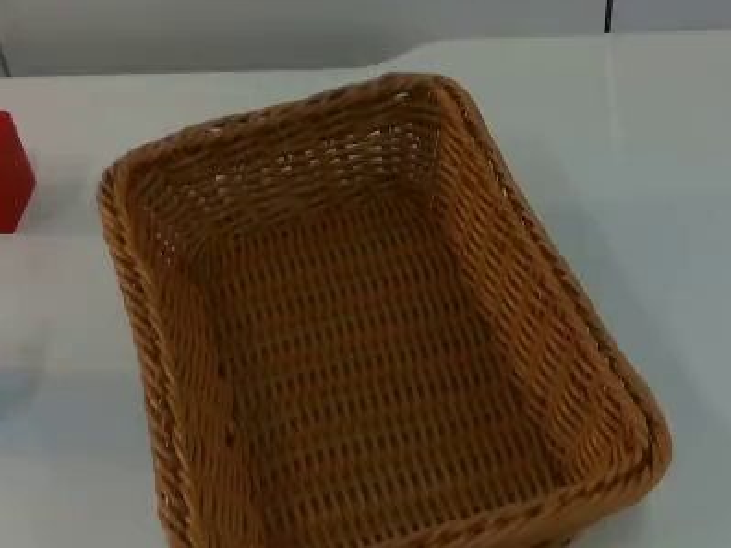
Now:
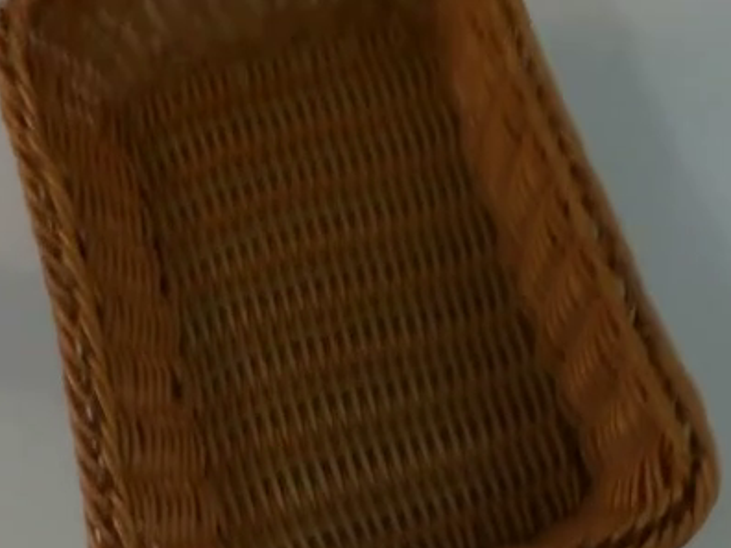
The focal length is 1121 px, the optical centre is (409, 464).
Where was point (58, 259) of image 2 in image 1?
[144, 321]
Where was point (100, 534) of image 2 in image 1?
[169, 500]
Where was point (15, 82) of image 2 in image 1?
[117, 215]
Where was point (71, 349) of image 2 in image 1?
[151, 378]
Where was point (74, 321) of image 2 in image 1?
[155, 360]
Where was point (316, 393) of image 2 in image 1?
[344, 440]
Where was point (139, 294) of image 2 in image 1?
[202, 366]
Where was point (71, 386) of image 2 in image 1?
[150, 403]
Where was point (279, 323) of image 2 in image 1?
[314, 394]
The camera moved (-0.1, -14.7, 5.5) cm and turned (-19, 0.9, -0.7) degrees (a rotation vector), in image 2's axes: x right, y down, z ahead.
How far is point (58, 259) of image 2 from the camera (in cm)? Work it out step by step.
Same point in image 1: (144, 321)
Lens distortion: small
With the camera's turn undone = (144, 321) rotated by (19, -0.9, 0.7) degrees = (100, -95)
Disparity in y = -95 − 259 = -354 px
Pixels from centre = -95 − 464 = -559 px
Depth = (focal length × move down − pixels from centre × move ahead) ÷ disparity = (1121 × (-14.7) − (-559) × 5.5) ÷ (-354) = (-16478.7 − (-3074.5)) ÷ (-354) = -13404.2 ÷ (-354) = 37.9 cm
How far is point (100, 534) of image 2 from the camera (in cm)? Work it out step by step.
Same point in image 1: (169, 500)
Lens distortion: small
With the camera's turn undone = (169, 500) rotated by (19, -0.9, 0.7) degrees = (141, 114)
Disparity in y = 114 − 534 = -420 px
Pixels from centre = 114 − 464 = -350 px
Depth = (focal length × move down − pixels from centre × move ahead) ÷ disparity = (1121 × (-14.7) − (-350) × 5.5) ÷ (-420) = (-16478.7 − (-1925)) ÷ (-420) = -14553.7 ÷ (-420) = 34.7 cm
